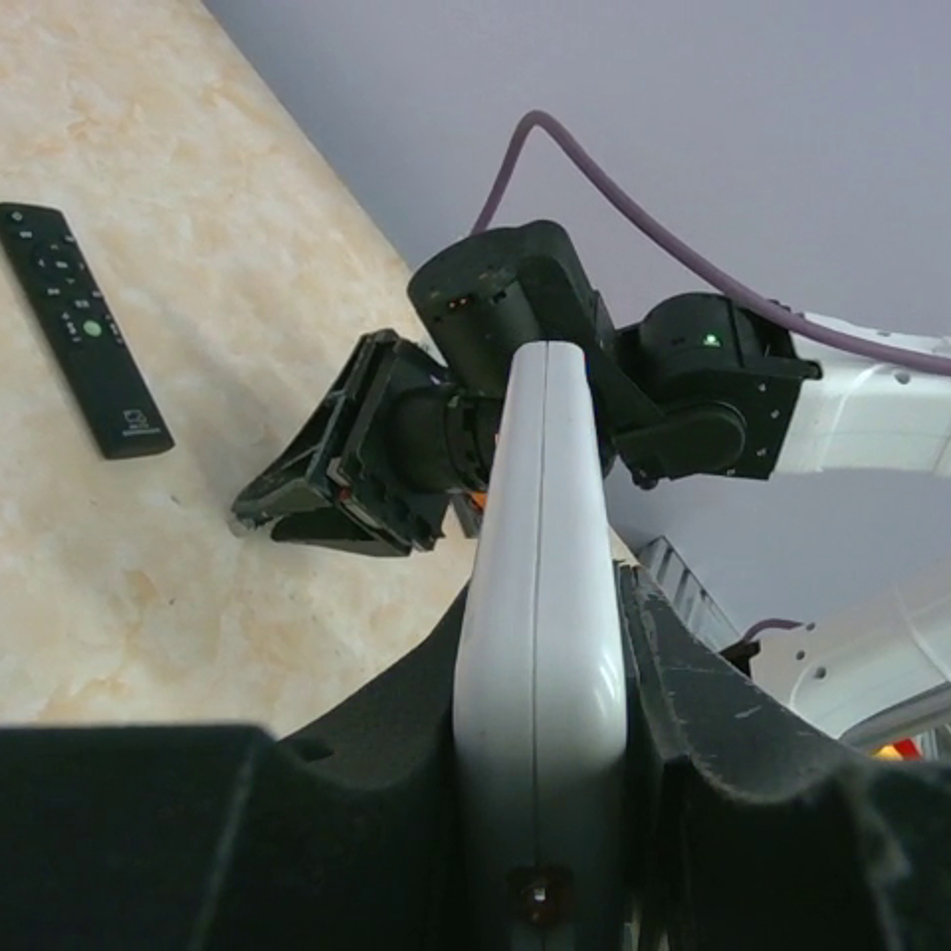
**Question:** How far away does the remote sit from the point where this was shot? Measure in millimeters.
**Answer:** Around 450 mm.

**Question:** How wide do my fingers need to spread to hold the remote? Measure in millimeters.
**Answer:** My estimate is 37 mm.

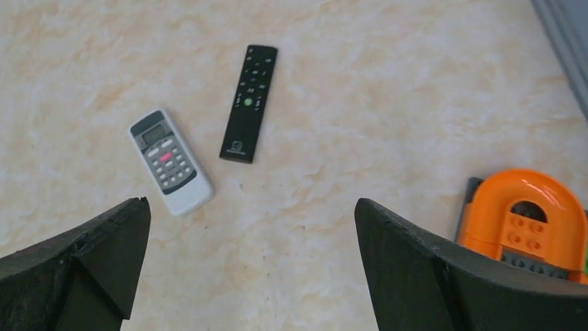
**Question:** How far away does the black remote sit from the point where this was shot? Measure in millimeters.
**Answer:** Around 410 mm.

**Question:** How wide do my fingers need to spread to hold the black remote? Measure in millimeters.
**Answer:** My estimate is 38 mm.

